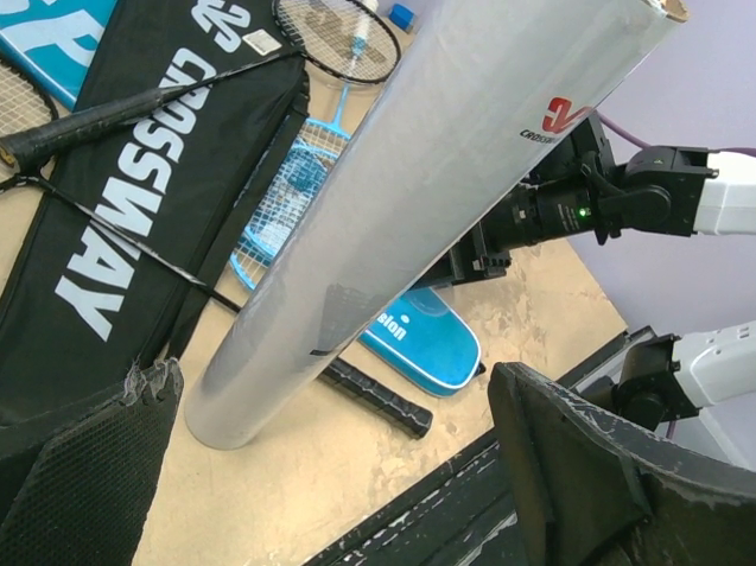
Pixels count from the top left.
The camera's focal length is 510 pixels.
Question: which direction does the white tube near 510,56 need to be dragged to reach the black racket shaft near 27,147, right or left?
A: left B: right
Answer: A

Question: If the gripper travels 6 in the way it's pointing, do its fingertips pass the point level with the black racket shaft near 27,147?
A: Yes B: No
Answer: B

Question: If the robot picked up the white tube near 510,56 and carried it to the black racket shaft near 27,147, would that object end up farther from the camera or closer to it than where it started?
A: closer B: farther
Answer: B

